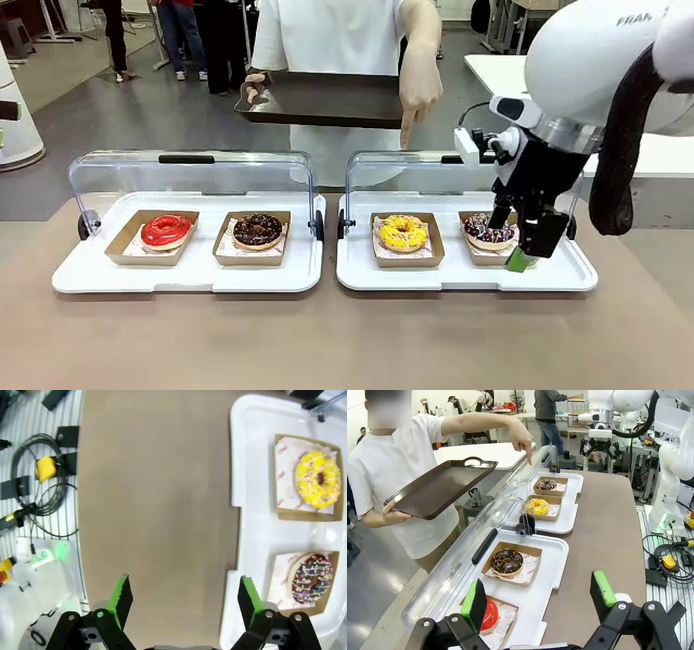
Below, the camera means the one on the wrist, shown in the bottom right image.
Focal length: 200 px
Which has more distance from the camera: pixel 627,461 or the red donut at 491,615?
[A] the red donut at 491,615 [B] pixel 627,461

B

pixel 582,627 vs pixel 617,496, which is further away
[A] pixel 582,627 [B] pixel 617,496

B

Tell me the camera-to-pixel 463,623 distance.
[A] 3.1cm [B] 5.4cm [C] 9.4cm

C

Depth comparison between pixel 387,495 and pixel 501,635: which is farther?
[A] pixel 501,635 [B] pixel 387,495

B

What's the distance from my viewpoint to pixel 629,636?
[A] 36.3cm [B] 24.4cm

A

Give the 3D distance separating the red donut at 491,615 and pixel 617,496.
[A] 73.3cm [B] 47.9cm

A

